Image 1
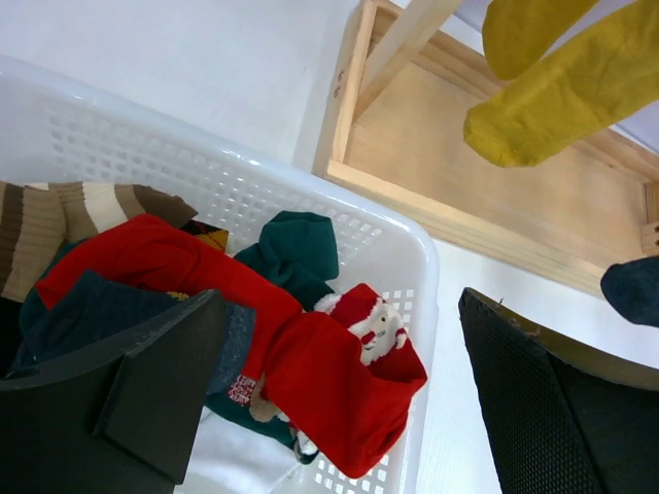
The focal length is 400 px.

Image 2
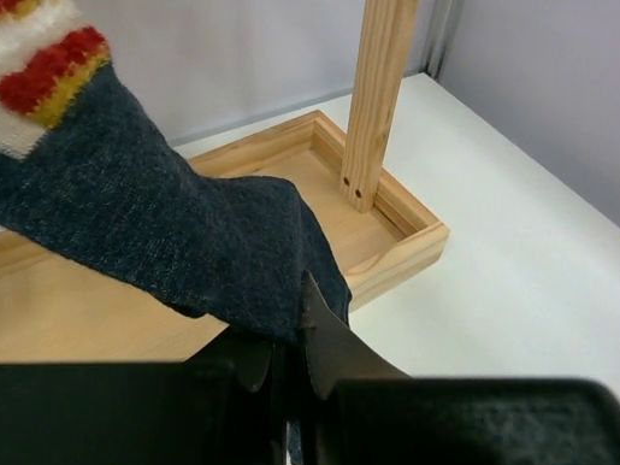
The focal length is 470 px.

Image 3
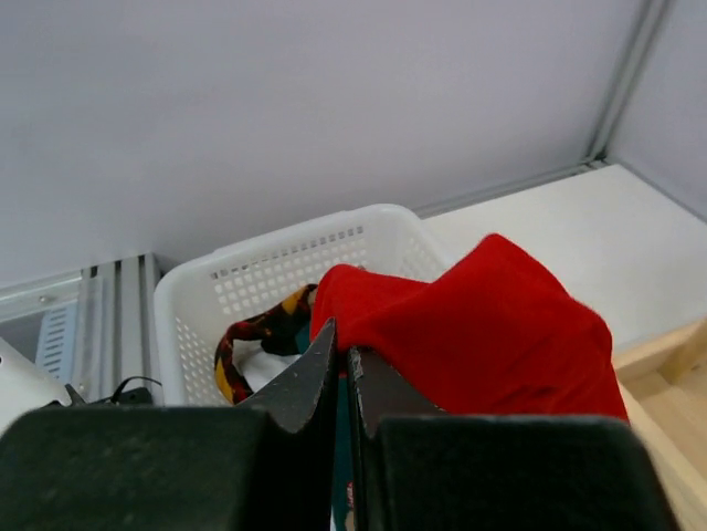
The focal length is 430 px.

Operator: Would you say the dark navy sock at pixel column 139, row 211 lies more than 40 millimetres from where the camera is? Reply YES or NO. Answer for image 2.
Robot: YES
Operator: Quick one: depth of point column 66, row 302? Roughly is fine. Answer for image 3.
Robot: 518 millimetres
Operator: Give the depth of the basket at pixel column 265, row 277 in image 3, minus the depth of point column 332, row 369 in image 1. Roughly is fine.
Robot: 160 millimetres
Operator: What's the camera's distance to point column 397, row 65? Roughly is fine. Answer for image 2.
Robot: 407 millimetres
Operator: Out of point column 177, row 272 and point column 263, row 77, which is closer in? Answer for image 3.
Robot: Point column 177, row 272
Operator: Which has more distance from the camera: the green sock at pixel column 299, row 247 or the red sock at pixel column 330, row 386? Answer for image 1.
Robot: The green sock
